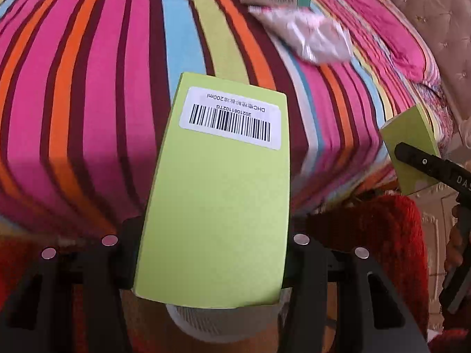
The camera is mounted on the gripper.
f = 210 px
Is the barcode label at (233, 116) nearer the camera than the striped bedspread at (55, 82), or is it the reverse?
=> the barcode label
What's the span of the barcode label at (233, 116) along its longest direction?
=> 0.037 m
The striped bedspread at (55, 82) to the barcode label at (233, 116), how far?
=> 0.150 m
